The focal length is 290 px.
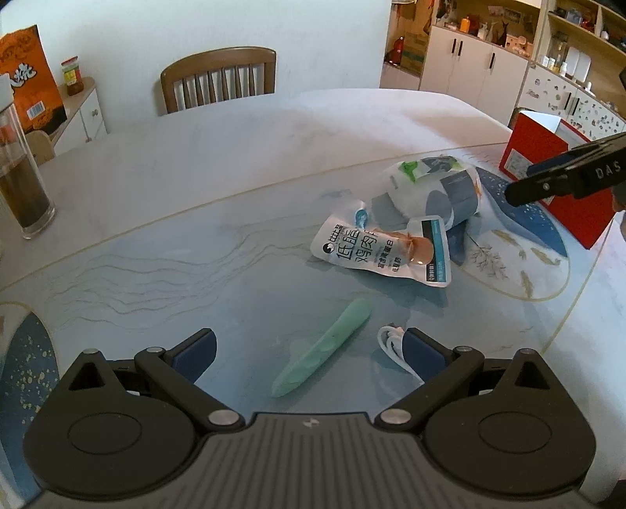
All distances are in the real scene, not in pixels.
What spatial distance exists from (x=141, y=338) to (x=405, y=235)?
237 millimetres

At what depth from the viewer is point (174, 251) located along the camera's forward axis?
0.242 m

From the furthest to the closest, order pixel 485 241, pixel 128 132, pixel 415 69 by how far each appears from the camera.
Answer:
pixel 415 69, pixel 128 132, pixel 485 241

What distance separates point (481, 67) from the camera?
166.0 centimetres

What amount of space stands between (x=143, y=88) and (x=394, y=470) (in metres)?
1.220

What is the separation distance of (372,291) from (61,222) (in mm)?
362

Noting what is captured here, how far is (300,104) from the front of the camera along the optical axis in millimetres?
485

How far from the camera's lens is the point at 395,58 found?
2434mm

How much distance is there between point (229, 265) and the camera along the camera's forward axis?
23.6cm

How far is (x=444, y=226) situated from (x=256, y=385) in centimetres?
20.3

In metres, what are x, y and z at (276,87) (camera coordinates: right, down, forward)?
(-0.148, -0.742, 1.094)

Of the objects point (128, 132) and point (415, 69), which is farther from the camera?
point (415, 69)

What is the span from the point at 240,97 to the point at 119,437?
4.017 feet

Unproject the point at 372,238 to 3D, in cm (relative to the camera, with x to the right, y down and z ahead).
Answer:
(5.2, -1.8, 24.2)

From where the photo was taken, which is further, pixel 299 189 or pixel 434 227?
pixel 299 189

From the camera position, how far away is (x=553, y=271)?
0.255 metres

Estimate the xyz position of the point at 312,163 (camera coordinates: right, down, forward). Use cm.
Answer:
(0.2, -11.9, 34.6)

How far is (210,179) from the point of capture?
0.315m

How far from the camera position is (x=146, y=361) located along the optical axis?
0.258 ft

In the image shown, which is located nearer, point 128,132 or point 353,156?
point 353,156

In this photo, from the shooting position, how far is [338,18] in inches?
37.22

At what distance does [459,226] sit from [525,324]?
12.7cm

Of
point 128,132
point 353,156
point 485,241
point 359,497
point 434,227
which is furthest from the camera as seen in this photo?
point 128,132
